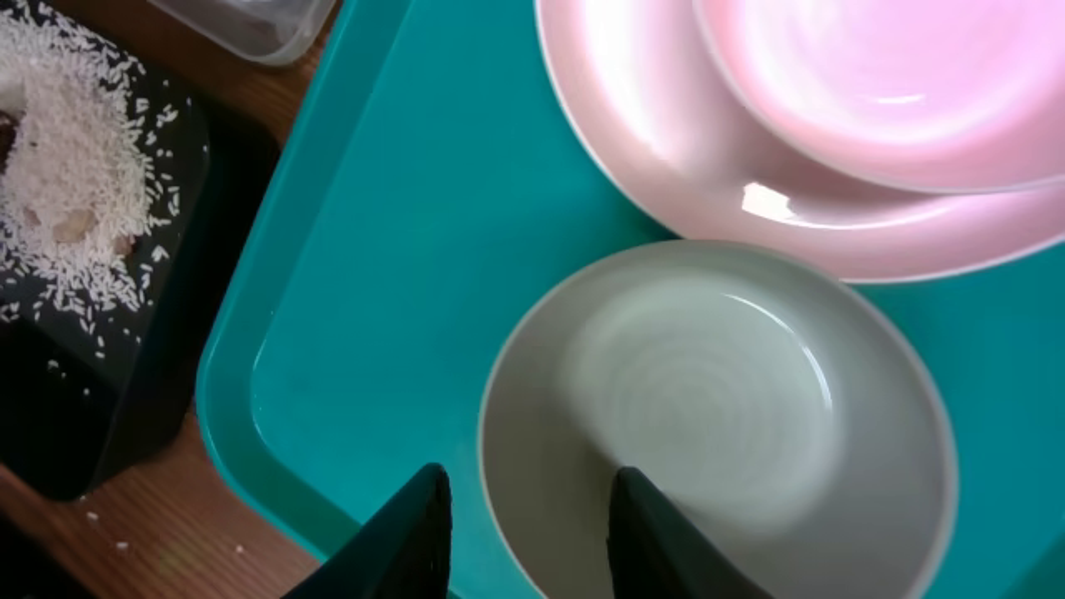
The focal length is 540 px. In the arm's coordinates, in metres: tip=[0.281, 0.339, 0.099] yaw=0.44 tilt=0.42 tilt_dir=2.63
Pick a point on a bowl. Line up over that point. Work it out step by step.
Bowl: pixel (701, 366)
Going straight down, the gripper lands at: (597, 375)
Gap right in the image ≈ 0.034 m
Gap up in the image ≈ 0.004 m
Image right, in the arm's axes = (cos(yaw), sin(yaw)) = (cos(0.44), sin(0.44)) = (0.905, 0.426)
Image up, in the arm's axes = (-sin(yaw), cos(yaw)) = (-0.426, 0.905)
Move = gap right × image right + gap up × image up = 0.034 × (0.905, 0.426) + 0.004 × (-0.426, 0.905) = (0.029, 0.018) m
Target = tip + move = (0.281, 0.339) + (0.029, 0.018) = (0.310, 0.357) m
Length of the move = √(0.029² + 0.018²) = 0.034 m
Lined up before moving (within 0.02 m)? 0.034 ≥ 0.02, so no
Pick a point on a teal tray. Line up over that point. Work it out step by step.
Teal tray: pixel (441, 205)
Going straight down, the gripper lands at: (597, 375)
Gap right in the image ≈ -0.062 m
Gap up in the image ≈ 0.059 m
Image right, in the arm's axes = (cos(yaw), sin(yaw)) = (cos(0.44), sin(0.44)) = (0.905, 0.426)
Image up, in the arm's axes = (-sin(yaw), cos(yaw)) = (-0.426, 0.905)
Move = gap right × image right + gap up × image up = -0.062 × (0.905, 0.426) + 0.059 × (-0.426, 0.905) = (-0.081, 0.027) m
Target = tip + move = (0.281, 0.339) + (-0.081, 0.027) = (0.200, 0.366) m
Length of the move = √((-0.081)² + 0.027²) = 0.085 m
Lined up before moving (within 0.02 m)? 0.085 ≥ 0.02, so no
